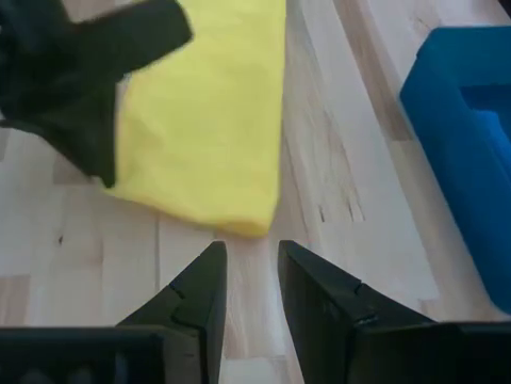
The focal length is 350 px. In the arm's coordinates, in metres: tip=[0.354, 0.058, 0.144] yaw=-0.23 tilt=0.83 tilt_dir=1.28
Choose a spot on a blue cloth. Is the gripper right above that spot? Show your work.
Blue cloth: at (480, 85)
Where the gripper would land: (217, 319)
Error right in the picture ≈ 0.286 m
Error up in the picture ≈ 0.244 m
Picture right, in the arm's axes = (cos(yaw), sin(yaw)) = (cos(-0.23), sin(-0.23)) = (0.974, -0.228)
Picture up, in the arm's axes = (-sin(yaw), cos(yaw)) = (0.228, 0.974)
Move = error right × picture right + error up × picture up = 0.286 × (0.974, -0.228) + 0.244 × (0.228, 0.974) = (0.334, 0.172) m
Goal = tip + move = (0.354, 0.058) + (0.334, 0.172) = (0.688, 0.230) m
Distance to move = √(0.334² + 0.172²) = 0.376 m
Lined up (within 0.02 m)? 0.376 ≥ 0.02, so no
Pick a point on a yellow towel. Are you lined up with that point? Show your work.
Yellow towel: at (197, 150)
Where the gripper would land: (217, 319)
Error right in the picture ≈ -0.019 m
Error up in the picture ≈ 0.144 m
Picture right, in the arm's axes = (cos(yaw), sin(yaw)) = (cos(-0.23), sin(-0.23)) = (0.974, -0.228)
Picture up, in the arm's axes = (-sin(yaw), cos(yaw)) = (0.228, 0.974)
Move = error right × picture right + error up × picture up = -0.019 × (0.974, -0.228) + 0.144 × (0.228, 0.974) = (0.014, 0.145) m
Goal = tip + move = (0.354, 0.058) + (0.014, 0.145) = (0.368, 0.203) m
Distance to move = √(0.014² + 0.145²) = 0.146 m
Lined up (within 0.02 m)? 0.146 ≥ 0.02, so no
